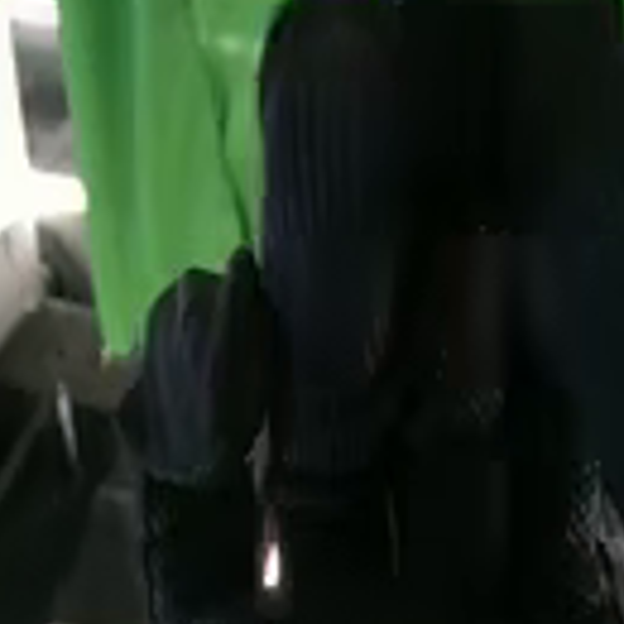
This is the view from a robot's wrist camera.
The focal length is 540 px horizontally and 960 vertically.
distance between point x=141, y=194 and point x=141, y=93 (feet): 0.5
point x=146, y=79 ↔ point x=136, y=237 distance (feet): 0.7
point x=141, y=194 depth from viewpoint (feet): 4.3
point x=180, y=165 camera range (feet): 4.2
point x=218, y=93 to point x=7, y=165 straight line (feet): 8.5
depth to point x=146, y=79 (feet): 4.0
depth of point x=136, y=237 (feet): 4.4
